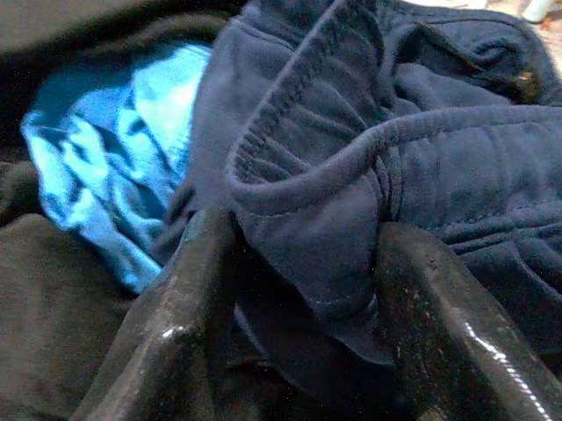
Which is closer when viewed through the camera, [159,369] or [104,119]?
[159,369]

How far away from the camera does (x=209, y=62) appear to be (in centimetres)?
12.3

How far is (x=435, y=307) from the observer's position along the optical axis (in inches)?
2.46

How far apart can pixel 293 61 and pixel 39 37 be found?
101mm

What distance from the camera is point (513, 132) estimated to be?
0.364ft

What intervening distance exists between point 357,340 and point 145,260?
0.080 m

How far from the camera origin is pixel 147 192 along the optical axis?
13.7 cm

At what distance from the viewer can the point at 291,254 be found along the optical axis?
0.275 ft

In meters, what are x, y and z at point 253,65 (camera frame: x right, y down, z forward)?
(-0.010, -0.047, 0.113)

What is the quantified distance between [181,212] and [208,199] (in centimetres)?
1.5

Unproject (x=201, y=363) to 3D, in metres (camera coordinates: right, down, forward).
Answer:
(-0.014, 0.026, 0.060)

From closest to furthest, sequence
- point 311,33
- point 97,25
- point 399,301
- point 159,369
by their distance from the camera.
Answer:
point 159,369 → point 399,301 → point 311,33 → point 97,25

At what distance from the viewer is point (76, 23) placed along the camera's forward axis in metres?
0.132

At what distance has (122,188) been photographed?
136mm

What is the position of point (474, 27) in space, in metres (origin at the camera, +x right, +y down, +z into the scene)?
(0.086, -0.084, 0.161)

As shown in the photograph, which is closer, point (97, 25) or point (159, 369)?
point (159, 369)

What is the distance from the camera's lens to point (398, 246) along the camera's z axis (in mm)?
78

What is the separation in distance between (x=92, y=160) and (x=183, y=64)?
2.06 inches

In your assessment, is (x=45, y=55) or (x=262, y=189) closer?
(x=262, y=189)

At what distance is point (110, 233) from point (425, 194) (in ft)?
0.359

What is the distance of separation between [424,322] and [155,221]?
0.323 feet

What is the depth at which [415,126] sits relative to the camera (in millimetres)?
96

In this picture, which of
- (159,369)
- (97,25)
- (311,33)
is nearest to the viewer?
(159,369)
